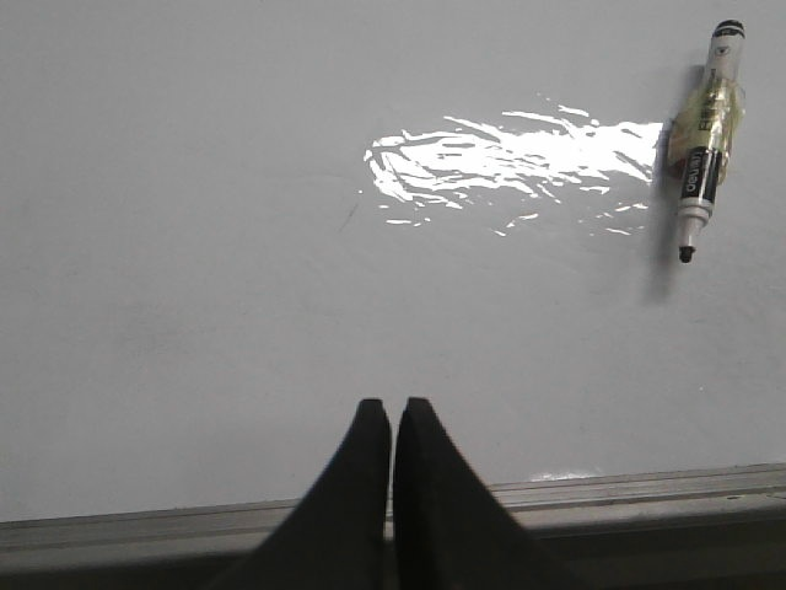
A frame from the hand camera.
Operator: From the camera's view, to reach the whiteboard @ <247, 246>, which way must the marker @ <703, 140> travel horizontally?
Robot: Left.
Operator: If the goal is to widen the gap to the marker @ <703, 140>, should the gripper travel up or down in the image?
Robot: Down.
Operator: To bring the marker @ <703, 140> over to the whiteboard @ <247, 246>, does the robot need to move it down or up in the image?
Robot: Down.
